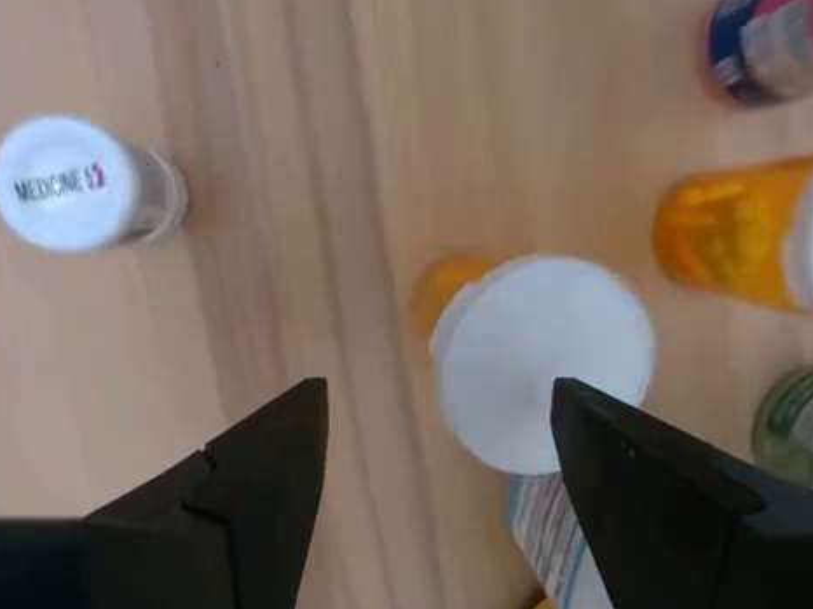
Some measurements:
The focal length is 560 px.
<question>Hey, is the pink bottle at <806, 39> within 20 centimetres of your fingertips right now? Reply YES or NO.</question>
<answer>YES</answer>
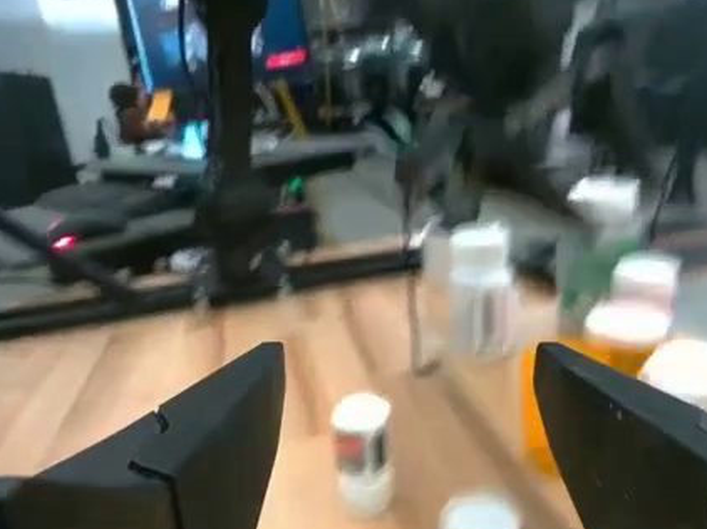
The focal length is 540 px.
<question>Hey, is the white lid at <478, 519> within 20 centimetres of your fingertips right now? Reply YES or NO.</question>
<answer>NO</answer>
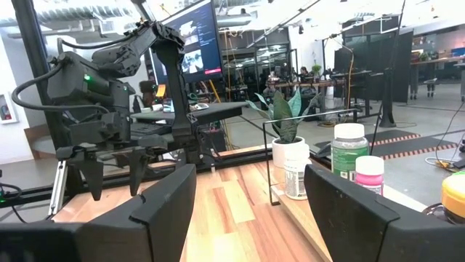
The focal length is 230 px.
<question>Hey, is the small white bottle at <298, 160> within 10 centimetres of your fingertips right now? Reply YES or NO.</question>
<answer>NO</answer>
